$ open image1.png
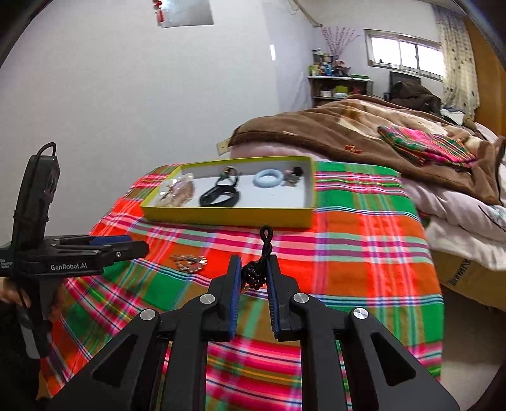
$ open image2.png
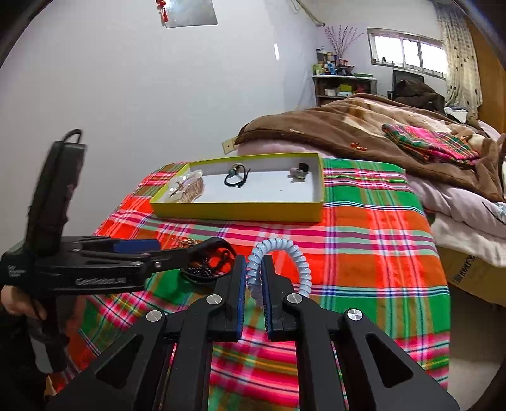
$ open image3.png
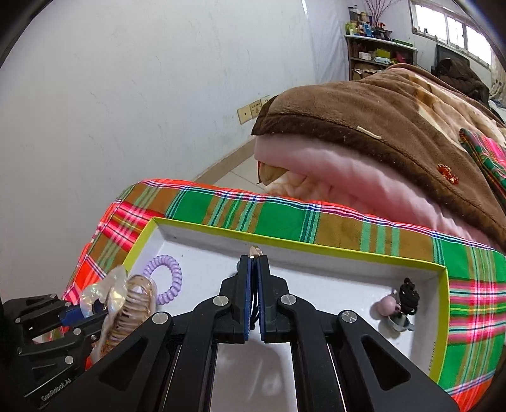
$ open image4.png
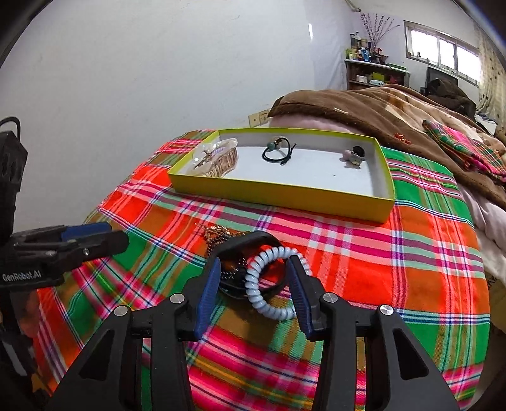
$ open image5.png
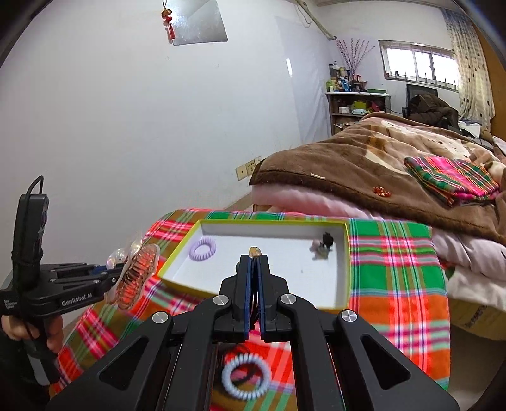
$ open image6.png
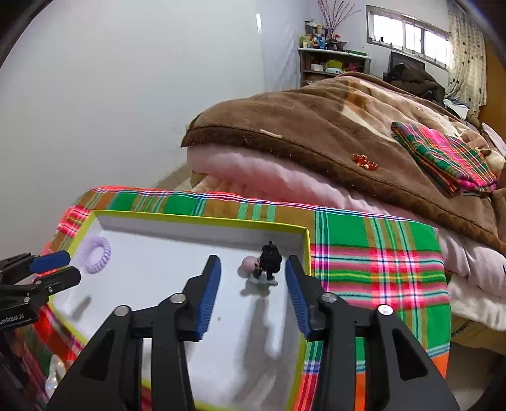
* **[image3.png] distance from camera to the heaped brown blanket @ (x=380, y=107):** 26.0 centimetres
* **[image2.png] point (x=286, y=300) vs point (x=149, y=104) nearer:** point (x=286, y=300)
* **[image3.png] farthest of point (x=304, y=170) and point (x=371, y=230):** point (x=304, y=170)
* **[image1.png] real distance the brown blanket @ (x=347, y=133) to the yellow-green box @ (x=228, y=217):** 53.1 centimetres
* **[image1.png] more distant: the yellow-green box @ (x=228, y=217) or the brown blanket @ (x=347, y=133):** the brown blanket
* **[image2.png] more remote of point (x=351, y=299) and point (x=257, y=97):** point (x=257, y=97)
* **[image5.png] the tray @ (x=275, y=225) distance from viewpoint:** 33.4 centimetres
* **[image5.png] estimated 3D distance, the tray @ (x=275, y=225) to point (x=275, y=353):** 20.8 centimetres
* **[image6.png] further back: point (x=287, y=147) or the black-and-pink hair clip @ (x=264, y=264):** point (x=287, y=147)
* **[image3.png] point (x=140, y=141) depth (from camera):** 69.0 centimetres
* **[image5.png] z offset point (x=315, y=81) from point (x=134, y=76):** 98.6 centimetres
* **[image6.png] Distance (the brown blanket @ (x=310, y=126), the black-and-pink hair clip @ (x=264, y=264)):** 29.8 centimetres
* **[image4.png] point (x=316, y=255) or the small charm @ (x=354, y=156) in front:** point (x=316, y=255)
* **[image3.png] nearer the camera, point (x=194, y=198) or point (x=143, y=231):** point (x=143, y=231)
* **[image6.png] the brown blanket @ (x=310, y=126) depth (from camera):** 33.9 centimetres
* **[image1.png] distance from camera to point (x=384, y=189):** 27.2 centimetres
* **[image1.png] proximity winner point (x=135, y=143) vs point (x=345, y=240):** point (x=345, y=240)
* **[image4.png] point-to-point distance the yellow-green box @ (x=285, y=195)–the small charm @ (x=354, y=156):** 13.2 centimetres
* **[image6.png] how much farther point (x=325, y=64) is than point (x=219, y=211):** 129.6 centimetres
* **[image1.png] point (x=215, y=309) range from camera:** 7.3 centimetres
